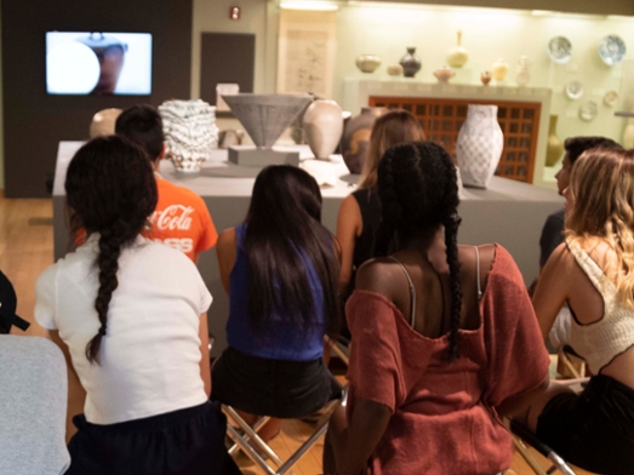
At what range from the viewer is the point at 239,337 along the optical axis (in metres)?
2.25

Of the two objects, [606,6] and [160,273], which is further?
[606,6]

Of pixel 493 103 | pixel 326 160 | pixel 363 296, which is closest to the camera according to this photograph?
pixel 363 296

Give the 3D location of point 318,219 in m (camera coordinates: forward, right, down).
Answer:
(2.44, 0.00, -0.05)

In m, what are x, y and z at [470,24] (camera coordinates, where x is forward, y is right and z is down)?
(9.17, 1.61, -2.29)

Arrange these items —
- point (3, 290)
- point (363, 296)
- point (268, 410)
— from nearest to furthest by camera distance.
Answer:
point (3, 290)
point (363, 296)
point (268, 410)

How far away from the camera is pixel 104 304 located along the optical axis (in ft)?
5.37

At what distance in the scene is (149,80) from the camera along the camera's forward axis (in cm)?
839

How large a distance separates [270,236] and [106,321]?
69 cm

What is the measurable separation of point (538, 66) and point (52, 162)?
17.8ft

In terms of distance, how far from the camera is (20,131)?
8.14 metres

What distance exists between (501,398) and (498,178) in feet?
9.13

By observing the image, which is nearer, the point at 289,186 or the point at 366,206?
the point at 289,186

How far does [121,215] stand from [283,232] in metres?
0.64

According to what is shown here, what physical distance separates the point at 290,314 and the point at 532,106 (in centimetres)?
724

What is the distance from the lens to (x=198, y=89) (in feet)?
28.4

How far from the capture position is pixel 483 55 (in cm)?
930

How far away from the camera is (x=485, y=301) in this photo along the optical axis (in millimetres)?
1676

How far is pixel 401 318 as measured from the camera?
1620 mm

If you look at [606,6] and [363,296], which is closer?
[363,296]

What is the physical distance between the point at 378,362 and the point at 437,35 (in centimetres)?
799

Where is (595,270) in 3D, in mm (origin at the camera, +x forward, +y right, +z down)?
(2193, 684, 85)

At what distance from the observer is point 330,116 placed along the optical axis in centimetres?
415
